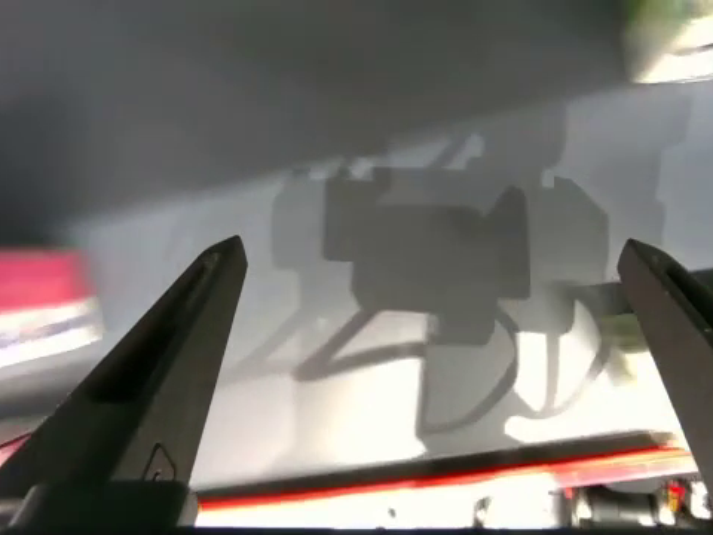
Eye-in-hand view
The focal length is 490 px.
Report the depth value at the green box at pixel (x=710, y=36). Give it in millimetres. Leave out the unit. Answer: 140
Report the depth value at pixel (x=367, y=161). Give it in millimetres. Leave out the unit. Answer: 211
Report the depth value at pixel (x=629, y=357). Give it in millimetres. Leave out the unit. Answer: 187
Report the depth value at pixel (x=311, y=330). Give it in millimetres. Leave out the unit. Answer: 217
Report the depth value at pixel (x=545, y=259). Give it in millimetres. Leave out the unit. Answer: 194
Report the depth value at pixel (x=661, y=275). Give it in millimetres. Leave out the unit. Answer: 103
